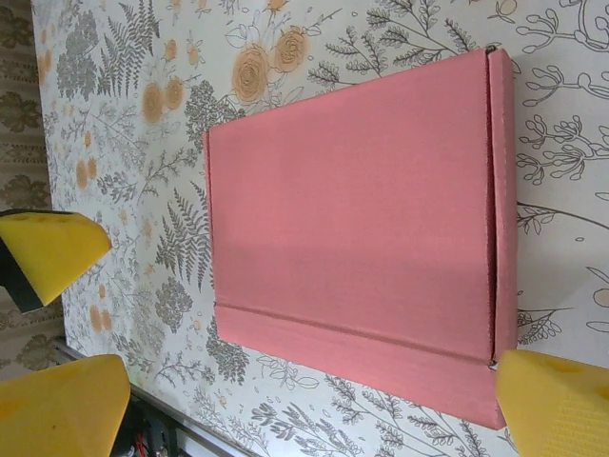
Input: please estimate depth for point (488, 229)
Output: Depth: 14.8 centimetres.
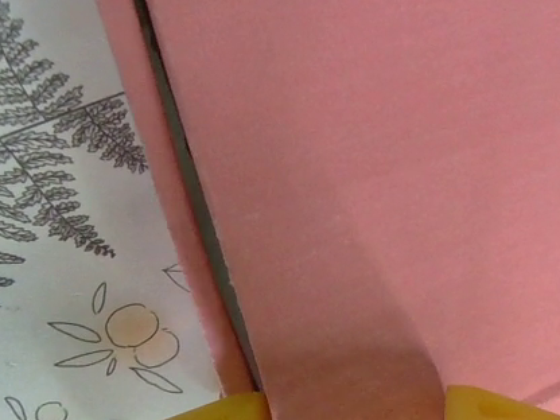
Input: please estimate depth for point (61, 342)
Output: Depth: 11.2 centimetres.
